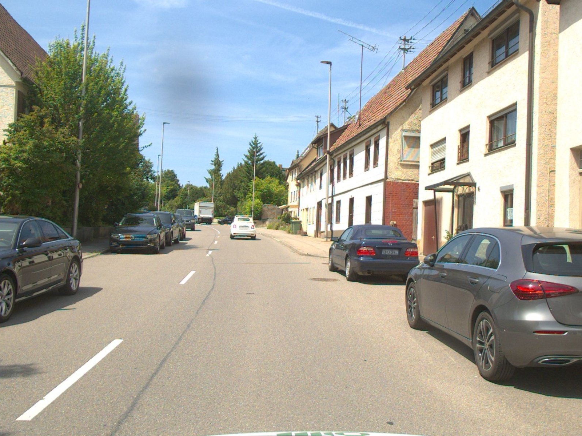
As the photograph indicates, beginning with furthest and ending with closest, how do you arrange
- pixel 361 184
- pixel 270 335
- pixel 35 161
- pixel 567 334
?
pixel 361 184 → pixel 35 161 → pixel 270 335 → pixel 567 334

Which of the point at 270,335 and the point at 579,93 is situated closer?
the point at 270,335

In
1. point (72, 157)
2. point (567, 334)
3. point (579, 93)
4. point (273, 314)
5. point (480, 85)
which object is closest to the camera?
point (567, 334)

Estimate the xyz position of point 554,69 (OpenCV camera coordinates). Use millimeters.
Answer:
(6437, -3473, 14342)

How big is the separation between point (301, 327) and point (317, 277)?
265 inches

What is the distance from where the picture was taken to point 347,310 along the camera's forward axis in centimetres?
965

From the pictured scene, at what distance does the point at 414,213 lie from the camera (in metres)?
24.6

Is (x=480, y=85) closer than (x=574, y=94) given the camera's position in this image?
No

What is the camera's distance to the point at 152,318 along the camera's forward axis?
28.8 feet

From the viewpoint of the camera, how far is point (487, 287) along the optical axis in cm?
588

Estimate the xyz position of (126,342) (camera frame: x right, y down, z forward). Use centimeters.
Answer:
(-196, 142, 704)

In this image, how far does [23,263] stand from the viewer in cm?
896

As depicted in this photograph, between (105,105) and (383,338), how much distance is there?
20.2 m

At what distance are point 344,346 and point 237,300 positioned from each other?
408cm

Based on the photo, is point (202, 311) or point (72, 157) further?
point (72, 157)

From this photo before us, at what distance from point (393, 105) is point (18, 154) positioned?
15753 millimetres

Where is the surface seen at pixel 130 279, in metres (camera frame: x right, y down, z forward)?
(-3.75, 1.38, 13.71)

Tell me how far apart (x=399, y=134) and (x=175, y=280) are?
13.9 m

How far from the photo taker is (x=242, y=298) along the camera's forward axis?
11.1m

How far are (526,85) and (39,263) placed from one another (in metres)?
12.2

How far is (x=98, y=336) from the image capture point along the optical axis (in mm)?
7442

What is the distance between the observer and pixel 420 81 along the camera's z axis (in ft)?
75.3

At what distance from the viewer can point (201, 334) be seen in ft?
25.1
